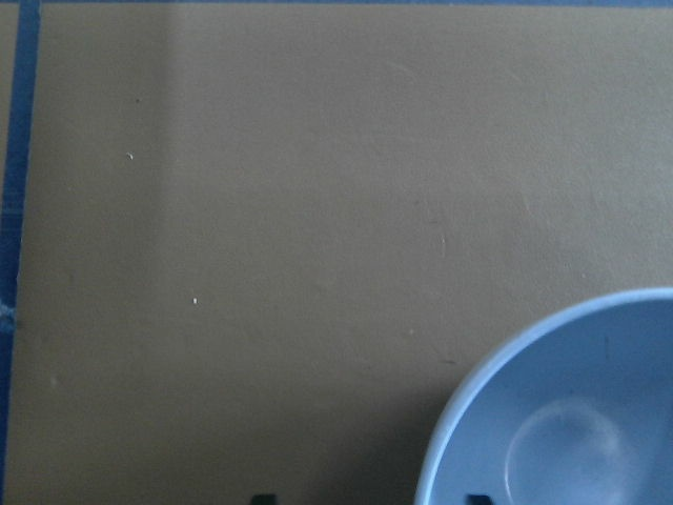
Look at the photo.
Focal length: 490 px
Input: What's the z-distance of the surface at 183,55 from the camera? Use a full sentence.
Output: The distance from the camera to the surface at 183,55 comes out to 19.8cm.
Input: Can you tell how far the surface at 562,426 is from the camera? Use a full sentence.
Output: The surface at 562,426 has a depth from the camera of 17.6cm.
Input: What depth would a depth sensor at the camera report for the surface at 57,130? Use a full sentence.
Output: The surface at 57,130 is at a depth of 19.7cm.
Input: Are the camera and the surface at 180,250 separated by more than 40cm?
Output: No
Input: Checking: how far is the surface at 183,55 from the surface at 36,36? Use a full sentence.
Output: Taking depth into account, the surface at 183,55 and the surface at 36,36 are 6.3cm apart.
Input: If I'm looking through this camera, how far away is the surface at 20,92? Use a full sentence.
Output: The surface at 20,92 sits 19.9cm from the camera.
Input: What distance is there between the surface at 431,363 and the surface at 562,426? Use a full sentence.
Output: The segment joining the surface at 431,363 and the surface at 562,426 has a length of 5.1cm.
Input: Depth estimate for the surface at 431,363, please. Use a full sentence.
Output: Measured from the camera, the surface at 431,363 is 18.3cm away.
